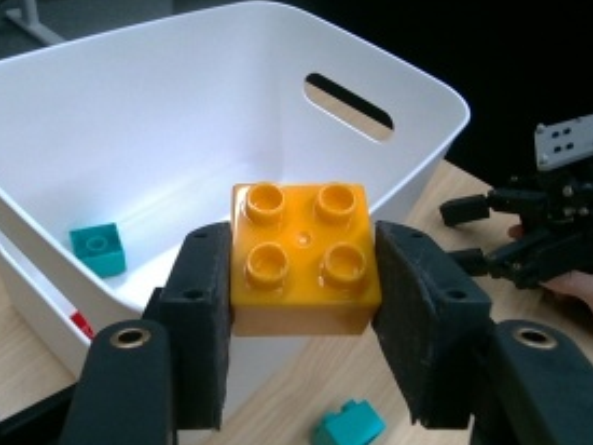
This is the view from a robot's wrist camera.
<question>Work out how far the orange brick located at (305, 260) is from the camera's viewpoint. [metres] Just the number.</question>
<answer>0.106</answer>
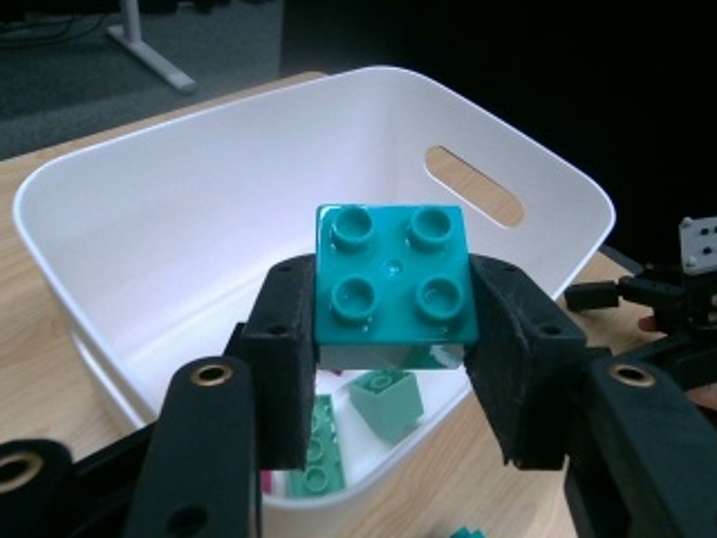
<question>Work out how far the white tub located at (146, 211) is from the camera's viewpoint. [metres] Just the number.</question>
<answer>0.250</answer>
